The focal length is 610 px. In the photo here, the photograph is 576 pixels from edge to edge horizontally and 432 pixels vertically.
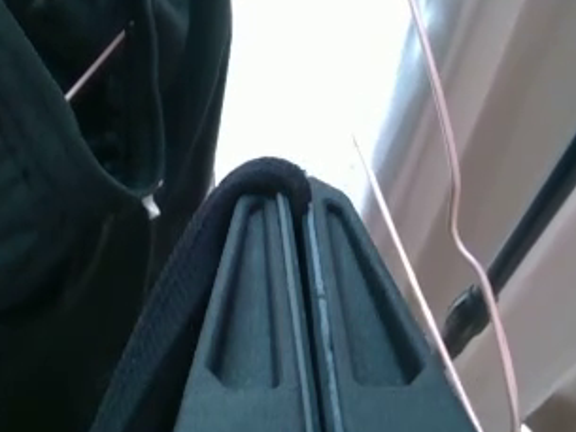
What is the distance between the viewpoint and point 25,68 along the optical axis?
320mm

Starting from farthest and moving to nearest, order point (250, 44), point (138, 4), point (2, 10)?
point (250, 44)
point (138, 4)
point (2, 10)

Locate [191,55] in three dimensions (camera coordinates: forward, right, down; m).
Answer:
(0.469, -0.074, -0.124)

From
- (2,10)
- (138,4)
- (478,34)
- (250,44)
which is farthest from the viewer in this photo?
(250,44)

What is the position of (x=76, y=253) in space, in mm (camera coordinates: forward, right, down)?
(404, -143, 26)

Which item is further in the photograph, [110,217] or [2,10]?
[110,217]

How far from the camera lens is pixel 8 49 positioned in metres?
0.314

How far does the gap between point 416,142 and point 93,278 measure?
367 millimetres

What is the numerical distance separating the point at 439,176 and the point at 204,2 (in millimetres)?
372

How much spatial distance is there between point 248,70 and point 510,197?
0.421m

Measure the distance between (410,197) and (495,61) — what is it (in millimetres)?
183

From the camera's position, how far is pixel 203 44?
0.469 meters

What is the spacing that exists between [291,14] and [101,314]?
1.634ft

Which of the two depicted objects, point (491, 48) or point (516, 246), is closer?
point (516, 246)

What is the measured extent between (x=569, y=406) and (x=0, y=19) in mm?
1062

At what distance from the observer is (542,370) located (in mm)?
921

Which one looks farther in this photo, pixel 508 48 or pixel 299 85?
pixel 299 85

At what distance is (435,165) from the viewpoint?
2.299 ft

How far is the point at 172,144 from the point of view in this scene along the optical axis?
1.633ft

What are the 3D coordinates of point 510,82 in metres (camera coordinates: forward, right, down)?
(0.624, 0.221, -0.133)

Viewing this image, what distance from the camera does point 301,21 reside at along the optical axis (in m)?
0.808

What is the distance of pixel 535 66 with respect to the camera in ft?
1.974

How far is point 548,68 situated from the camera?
593 mm
